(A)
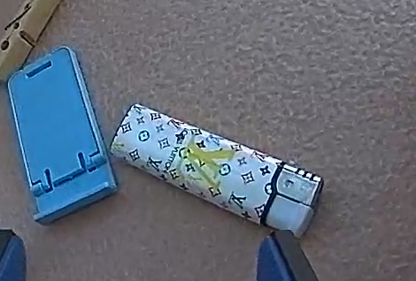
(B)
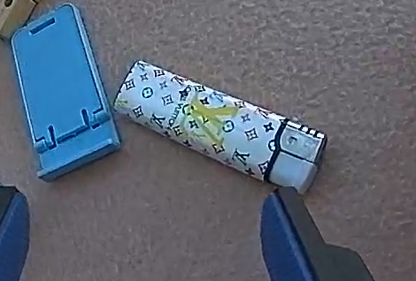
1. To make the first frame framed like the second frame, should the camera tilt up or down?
down
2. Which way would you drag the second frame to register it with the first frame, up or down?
down
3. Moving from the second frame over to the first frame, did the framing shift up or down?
up
